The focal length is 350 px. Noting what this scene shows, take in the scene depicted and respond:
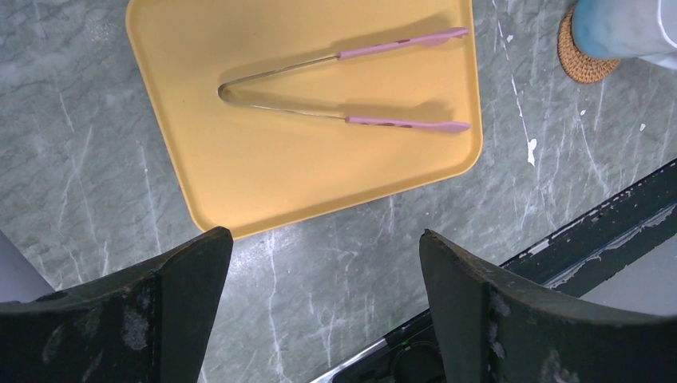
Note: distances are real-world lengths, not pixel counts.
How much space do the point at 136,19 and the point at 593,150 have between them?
52.3cm

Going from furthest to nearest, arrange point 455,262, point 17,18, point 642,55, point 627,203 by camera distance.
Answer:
point 627,203
point 642,55
point 17,18
point 455,262

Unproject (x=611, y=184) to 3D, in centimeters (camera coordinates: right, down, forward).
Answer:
(36.9, -1.2, 45.9)

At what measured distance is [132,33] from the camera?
0.271 meters

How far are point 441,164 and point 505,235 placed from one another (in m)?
0.139

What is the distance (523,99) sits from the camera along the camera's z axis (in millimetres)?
391

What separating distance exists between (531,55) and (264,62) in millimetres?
293

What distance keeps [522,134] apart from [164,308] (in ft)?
1.375

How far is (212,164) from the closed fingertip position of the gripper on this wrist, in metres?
0.204

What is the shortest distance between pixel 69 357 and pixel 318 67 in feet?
0.986

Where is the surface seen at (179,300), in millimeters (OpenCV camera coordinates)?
(-47, 31, 101)

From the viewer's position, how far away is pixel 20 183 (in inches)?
11.07

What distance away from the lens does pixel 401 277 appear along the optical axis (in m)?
0.404

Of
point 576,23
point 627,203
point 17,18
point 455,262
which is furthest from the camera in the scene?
point 627,203

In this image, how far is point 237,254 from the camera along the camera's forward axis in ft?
1.134

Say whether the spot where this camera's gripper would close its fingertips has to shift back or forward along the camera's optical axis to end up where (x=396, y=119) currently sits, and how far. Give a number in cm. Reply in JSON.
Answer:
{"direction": "forward", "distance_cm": 17.6}

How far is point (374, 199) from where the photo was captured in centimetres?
36.6

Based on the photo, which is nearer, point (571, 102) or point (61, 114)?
point (61, 114)

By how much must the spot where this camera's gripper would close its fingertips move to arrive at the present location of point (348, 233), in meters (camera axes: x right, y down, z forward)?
(0.018, 0.025, 0.223)

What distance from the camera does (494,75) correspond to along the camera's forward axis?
37.4 centimetres

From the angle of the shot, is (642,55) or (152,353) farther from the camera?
(642,55)

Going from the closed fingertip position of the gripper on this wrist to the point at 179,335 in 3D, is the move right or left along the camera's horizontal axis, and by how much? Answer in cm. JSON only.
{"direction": "left", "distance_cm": 4.1}

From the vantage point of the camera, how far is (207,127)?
0.307 meters

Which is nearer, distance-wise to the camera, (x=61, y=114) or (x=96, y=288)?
(x=96, y=288)

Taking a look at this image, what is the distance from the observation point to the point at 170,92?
0.293m

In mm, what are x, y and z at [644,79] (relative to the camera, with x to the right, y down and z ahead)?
(389, -145, 432)

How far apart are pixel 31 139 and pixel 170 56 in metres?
0.130
